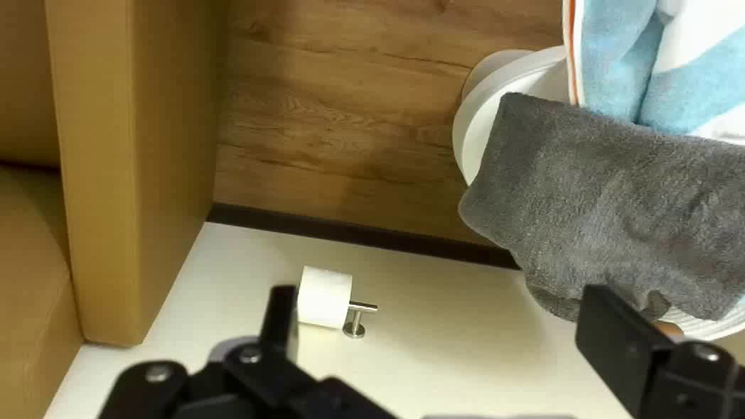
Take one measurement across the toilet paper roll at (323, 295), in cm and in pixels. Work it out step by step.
Real size ≈ 11.3 cm
Edge pixels: (318, 325), (329, 270)
Apparent size = √((329 − 318)² + (325 − 270)²) = 56 px
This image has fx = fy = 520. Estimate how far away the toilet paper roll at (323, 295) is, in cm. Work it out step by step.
Depth = focal length × real size / apparent size = 520 × 11.3 / 56 = 104.9 cm
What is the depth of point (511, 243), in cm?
69.6
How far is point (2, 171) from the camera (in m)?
1.013
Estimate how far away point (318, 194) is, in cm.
153.4
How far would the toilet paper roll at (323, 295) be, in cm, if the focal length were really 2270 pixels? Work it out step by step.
Depth = focal length × real size / apparent size = 2270 × 11.3 / 56 = 458.1 cm
